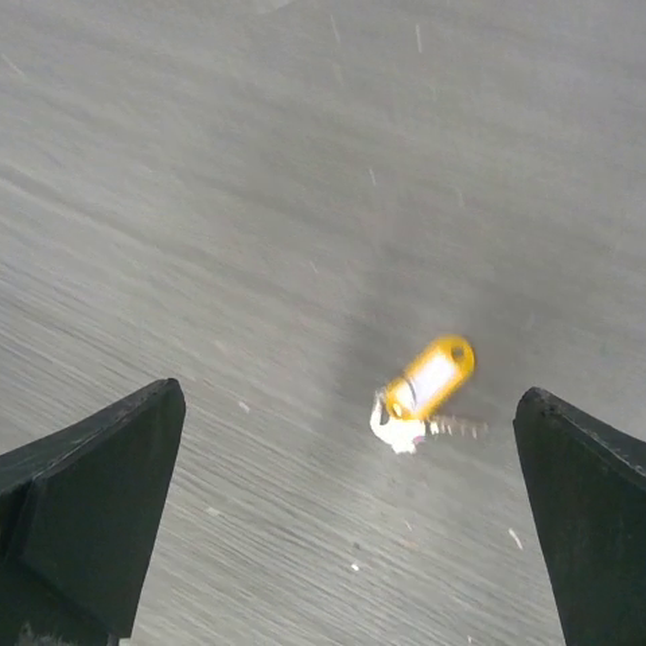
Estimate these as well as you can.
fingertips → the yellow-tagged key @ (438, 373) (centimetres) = 13
